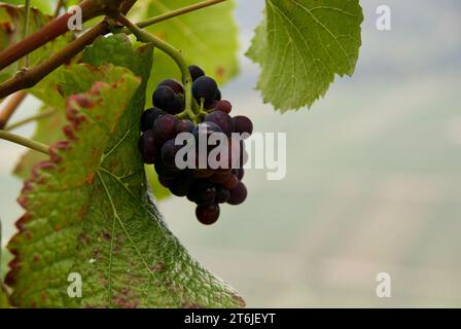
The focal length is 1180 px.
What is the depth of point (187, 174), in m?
0.686
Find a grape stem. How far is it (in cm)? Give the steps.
Location: (170, 52)
Endpoints: (121, 13), (196, 120)
Span in the image = √((196 − 121)² + (120 − 13)²) = 131 px
Physical span ≈ 7.8 cm
Depth = focal length × physical span ÷ span in the image = 1180 × 7.8 ÷ 131 = 70.3 cm
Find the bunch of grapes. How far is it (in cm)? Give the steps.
Location: (209, 123)
Endpoints: (172, 80), (217, 218)
Span in the image = √((217 − 172)² + (218 − 80)²) = 145 px
Physical span ≈ 8.5 cm
Depth = focal length × physical span ÷ span in the image = 1180 × 8.5 ÷ 145 = 69.2 cm
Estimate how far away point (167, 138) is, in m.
0.668
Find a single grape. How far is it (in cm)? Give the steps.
Location: (148, 148)
Endpoints: (146, 132), (150, 163)
Span in the image = √((150 − 146)² + (163 − 132)²) = 31 px
Physical span ≈ 1.9 cm
Depth = focal length × physical span ÷ span in the image = 1180 × 1.9 ÷ 31 = 72.3 cm
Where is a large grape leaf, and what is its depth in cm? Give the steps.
Location: (103, 216)
Endpoints: (82, 76), (117, 306)
Span in the image = √((117 − 82)² + (306 − 76)²) = 233 px
Physical span ≈ 12.7 cm
Depth = focal length × physical span ÷ span in the image = 1180 × 12.7 ÷ 233 = 64.3 cm
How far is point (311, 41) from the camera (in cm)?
79.4
